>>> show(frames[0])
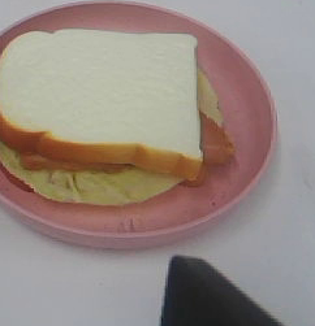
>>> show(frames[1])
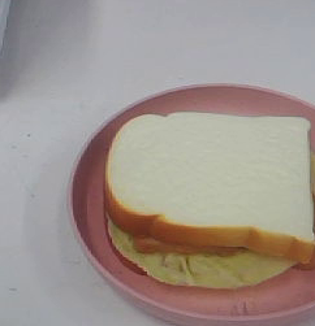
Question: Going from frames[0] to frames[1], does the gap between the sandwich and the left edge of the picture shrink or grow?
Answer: Grow

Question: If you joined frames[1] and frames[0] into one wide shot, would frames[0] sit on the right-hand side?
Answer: Yes

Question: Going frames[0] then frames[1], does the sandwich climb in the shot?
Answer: No

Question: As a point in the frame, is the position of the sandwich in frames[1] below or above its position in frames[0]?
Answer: Below

